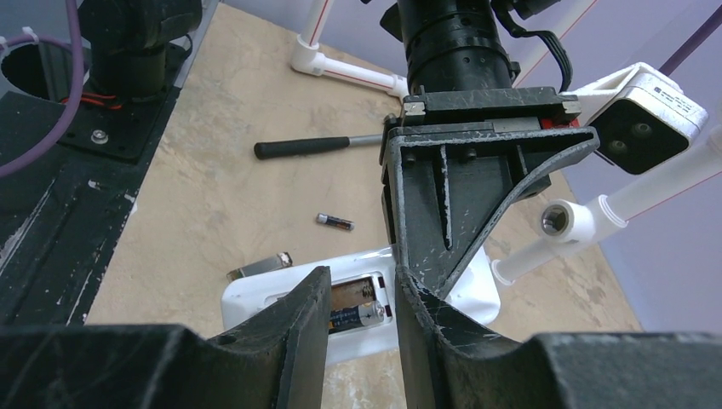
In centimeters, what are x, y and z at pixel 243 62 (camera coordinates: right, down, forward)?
(-17.1, -20.3, 50.8)

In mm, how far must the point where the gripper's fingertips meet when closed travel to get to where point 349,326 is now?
34

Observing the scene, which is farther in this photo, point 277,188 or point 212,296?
point 277,188

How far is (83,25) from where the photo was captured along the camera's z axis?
0.310m

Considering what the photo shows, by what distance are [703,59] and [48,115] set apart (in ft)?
2.941

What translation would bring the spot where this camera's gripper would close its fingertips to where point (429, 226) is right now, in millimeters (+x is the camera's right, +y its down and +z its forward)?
(31, -18, 24)

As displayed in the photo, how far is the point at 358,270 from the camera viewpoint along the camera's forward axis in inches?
6.92

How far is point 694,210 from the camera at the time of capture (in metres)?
0.565

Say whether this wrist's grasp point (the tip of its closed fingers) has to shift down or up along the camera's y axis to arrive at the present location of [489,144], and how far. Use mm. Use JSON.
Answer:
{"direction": "up", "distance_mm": 56}

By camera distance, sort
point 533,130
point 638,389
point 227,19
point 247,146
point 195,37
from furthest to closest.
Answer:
1. point 227,19
2. point 195,37
3. point 247,146
4. point 533,130
5. point 638,389

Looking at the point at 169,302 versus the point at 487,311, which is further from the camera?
the point at 169,302

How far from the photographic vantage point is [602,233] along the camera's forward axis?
319mm

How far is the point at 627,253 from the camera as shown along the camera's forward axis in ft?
2.097

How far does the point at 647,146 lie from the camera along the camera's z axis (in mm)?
191

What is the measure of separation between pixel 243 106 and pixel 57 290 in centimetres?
27.6

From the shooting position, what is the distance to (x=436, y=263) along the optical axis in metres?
0.169

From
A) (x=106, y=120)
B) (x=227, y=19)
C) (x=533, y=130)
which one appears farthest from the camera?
(x=227, y=19)

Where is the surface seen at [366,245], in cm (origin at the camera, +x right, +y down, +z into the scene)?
(-0.2, 4.1, 41.5)

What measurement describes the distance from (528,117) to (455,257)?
81 millimetres

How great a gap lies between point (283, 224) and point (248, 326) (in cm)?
30.6

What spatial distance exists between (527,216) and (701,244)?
0.816 feet

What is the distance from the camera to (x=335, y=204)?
1.417ft

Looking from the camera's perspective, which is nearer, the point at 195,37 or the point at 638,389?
the point at 638,389

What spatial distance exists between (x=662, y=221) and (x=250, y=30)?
0.727 meters

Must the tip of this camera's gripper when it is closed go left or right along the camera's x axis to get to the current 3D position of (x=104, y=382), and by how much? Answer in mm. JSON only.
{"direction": "left", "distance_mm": 20}

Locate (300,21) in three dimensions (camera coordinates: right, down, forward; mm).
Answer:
(-112, -315, 618)

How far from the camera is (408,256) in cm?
16.8
